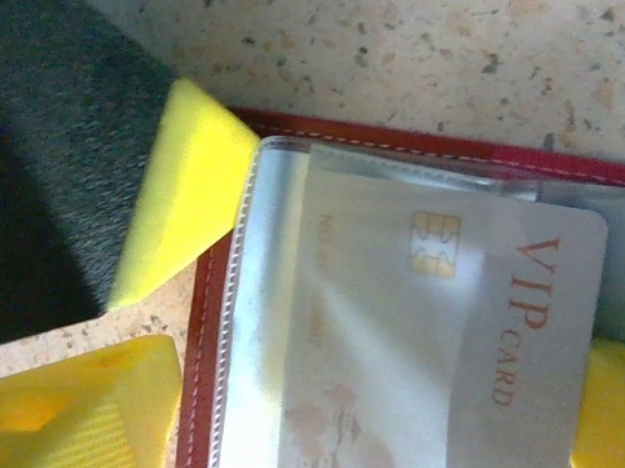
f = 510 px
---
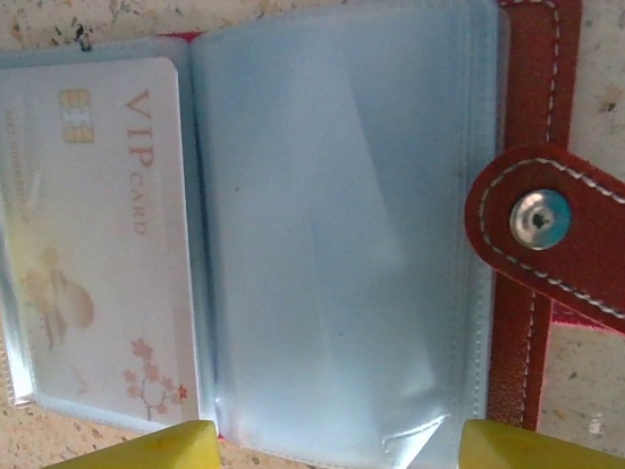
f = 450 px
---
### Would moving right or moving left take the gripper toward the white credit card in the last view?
Left.

